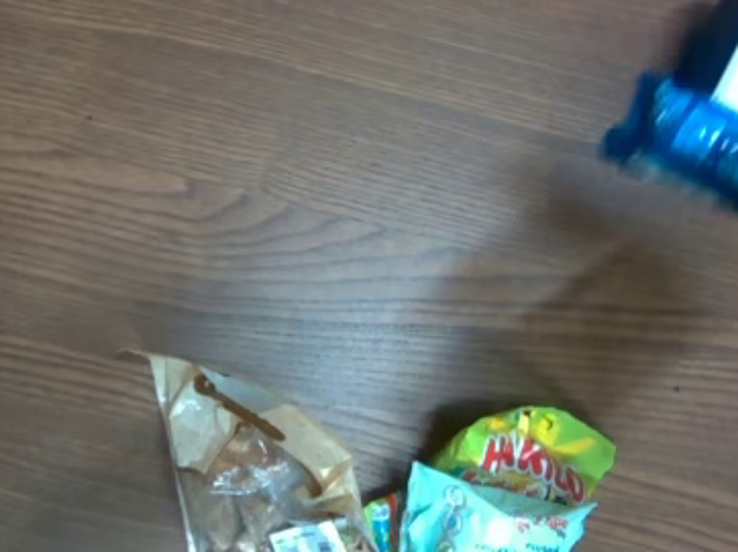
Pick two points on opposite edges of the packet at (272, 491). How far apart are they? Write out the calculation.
Physical span ≈ 10.5 cm
Endpoints: (182, 508), (352, 477)
Apparent span = √((352 − 182)² + (508 − 477)²) = 173 px
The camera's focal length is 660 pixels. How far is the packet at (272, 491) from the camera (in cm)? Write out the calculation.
Depth = focal length × physical span / apparent span = 660 × 10.5 / 173 = 40.1 cm
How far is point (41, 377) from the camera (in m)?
0.416
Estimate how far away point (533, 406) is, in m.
0.411
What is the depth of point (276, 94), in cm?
43.2
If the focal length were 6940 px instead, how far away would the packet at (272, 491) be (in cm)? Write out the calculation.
Depth = focal length × physical span / apparent span = 6940 × 10.5 / 173 = 421.2 cm
